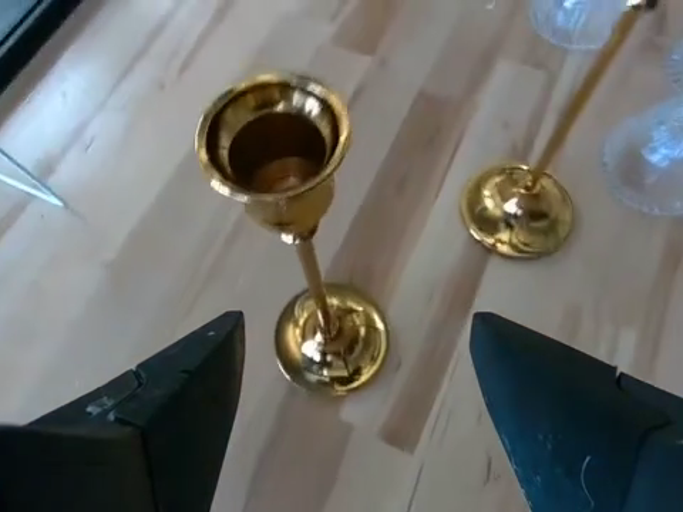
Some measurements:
(1) Is the surface at 87,289 less than 20 inches from the camera? (yes/no)
Solution: Yes
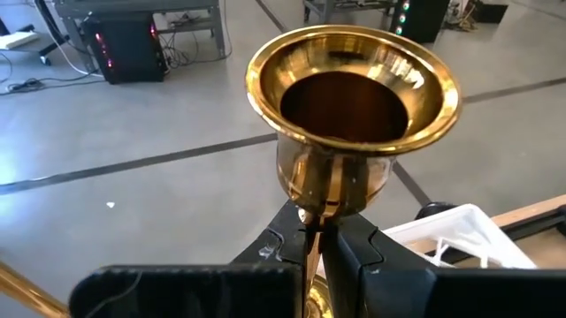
(2) Is the surface at 167,179 less than 100 inches from the camera? (yes/no)
Solution: Yes
